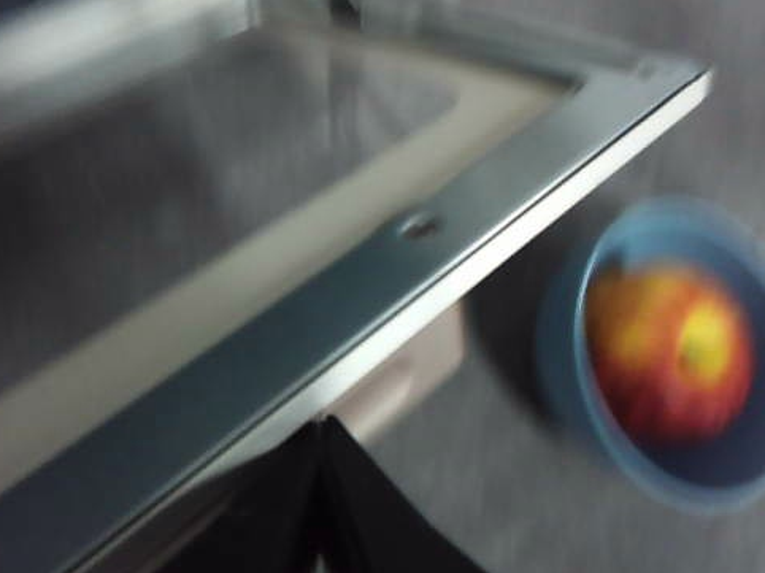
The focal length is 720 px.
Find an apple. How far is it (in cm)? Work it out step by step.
Position in the image: (668, 340)
Edge pixels: (592, 361), (751, 345)
Size in pixels = √((751 − 592)² + (361 − 345)²) = 160 px
Real size ≈ 6.4 cm
Distance from the camera = focal length × real size ÷ size in pixels = 720 × 6.4 ÷ 160 = 28.8 cm
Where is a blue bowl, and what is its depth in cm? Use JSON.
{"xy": [715, 475], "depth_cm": 29.3}
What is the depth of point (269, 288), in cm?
14.3
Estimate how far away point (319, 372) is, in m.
0.116
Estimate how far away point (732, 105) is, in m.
0.416
